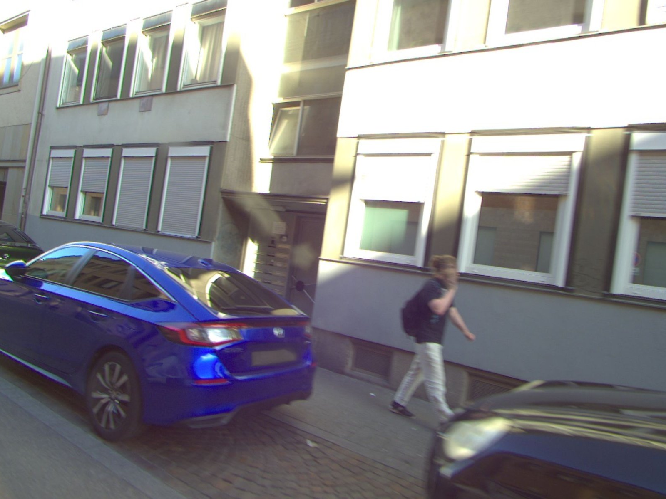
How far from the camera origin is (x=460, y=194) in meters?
4.96

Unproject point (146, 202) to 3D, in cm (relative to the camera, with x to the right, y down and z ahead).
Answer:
(-374, -90, 847)

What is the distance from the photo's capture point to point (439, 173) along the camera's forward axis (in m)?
5.11

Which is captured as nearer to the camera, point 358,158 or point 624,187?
point 624,187

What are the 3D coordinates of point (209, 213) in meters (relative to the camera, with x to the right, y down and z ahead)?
(-2.18, -0.62, 7.41)

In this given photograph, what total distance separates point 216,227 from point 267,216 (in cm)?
96

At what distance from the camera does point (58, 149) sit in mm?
10635

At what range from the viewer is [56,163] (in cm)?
1059

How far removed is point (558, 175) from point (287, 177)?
4.49 metres

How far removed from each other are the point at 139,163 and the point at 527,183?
7.53 m

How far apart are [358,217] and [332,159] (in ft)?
5.40

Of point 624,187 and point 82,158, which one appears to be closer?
point 624,187

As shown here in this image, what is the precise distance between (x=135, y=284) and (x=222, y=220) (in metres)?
3.94

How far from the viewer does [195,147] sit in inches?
306

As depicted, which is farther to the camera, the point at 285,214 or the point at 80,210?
the point at 80,210

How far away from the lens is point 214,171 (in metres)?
7.43

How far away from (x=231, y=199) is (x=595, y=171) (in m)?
5.60

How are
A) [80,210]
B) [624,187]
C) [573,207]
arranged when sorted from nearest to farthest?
[624,187], [573,207], [80,210]

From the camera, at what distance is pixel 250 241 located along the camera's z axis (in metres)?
7.81

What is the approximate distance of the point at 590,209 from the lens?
421 cm

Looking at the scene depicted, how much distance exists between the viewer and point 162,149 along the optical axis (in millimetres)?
8302

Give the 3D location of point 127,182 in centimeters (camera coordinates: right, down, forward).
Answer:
(-434, -136, 892)

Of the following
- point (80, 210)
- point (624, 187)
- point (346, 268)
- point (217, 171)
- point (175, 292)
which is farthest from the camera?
point (80, 210)
